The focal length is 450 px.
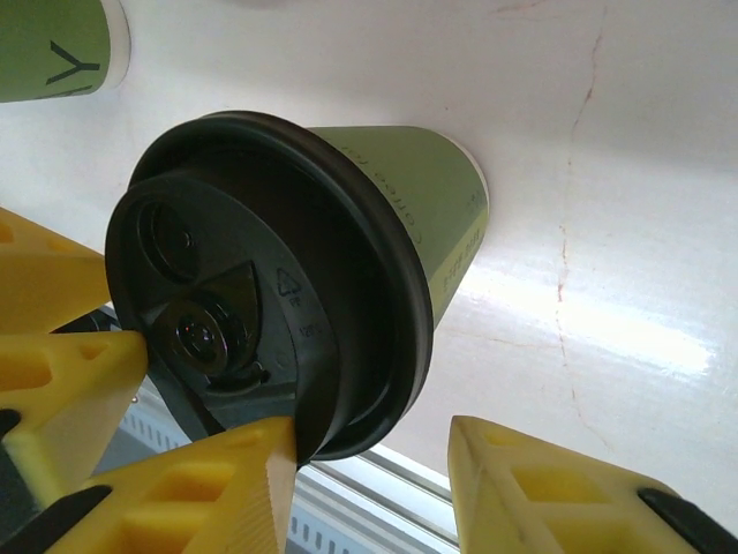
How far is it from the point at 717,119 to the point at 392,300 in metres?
0.128

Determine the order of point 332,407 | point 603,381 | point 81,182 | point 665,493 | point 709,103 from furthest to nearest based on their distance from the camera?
point 81,182 > point 603,381 > point 709,103 > point 332,407 > point 665,493

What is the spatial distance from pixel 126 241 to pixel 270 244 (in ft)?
0.157

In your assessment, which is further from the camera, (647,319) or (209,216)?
(647,319)

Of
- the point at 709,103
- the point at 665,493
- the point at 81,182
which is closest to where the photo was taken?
the point at 665,493

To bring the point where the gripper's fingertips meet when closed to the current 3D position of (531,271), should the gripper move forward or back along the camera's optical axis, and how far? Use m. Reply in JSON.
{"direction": "forward", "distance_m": 0.091}

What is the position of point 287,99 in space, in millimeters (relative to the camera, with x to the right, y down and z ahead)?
(-38, -84, 215)

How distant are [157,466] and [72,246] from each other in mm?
84

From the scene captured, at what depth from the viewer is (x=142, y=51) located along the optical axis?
0.251 m

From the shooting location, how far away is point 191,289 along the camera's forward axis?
0.099 metres

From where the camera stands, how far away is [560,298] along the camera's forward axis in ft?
0.596

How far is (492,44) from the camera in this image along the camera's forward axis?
164 millimetres

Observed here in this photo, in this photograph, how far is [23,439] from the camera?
0.258 feet

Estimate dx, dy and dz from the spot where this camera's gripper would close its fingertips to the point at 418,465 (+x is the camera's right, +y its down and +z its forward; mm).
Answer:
(27, 70, 155)

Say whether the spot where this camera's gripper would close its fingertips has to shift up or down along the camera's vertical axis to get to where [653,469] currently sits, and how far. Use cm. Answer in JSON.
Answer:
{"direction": "down", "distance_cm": 4.6}

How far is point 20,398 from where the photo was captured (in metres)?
0.084

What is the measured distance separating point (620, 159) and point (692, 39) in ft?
0.127

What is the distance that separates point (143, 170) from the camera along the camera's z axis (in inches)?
4.25

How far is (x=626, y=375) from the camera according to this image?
0.179 metres

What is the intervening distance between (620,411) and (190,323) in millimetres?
172

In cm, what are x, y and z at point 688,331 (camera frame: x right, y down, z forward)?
(11.7, 2.0, 16.3)

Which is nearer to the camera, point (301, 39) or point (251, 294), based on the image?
point (251, 294)

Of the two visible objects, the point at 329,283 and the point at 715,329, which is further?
the point at 715,329

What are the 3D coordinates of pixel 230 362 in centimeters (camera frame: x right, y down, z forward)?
(-2.9, 1.8, 9.6)

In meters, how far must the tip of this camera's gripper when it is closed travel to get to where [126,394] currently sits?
0.062

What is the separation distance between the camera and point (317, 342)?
8.4 centimetres

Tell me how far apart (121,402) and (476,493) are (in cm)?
8.5
